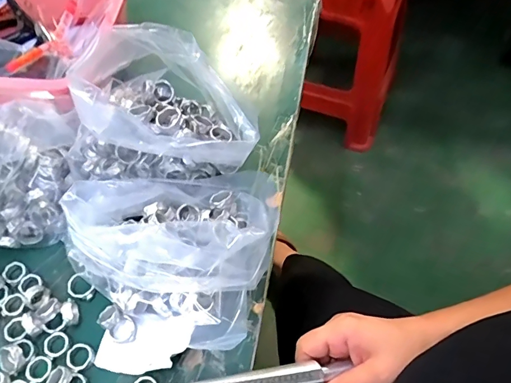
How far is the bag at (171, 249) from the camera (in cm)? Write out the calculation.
Endpoints: (66, 249), (270, 249)
Real size ≈ 17.0 cm
Size in the image = 270 − 66 = 204 px
Focal length ≈ 410 px
Distance = focal length × real size / size in the image = 410 × 17.0 / 204 = 34.2 cm
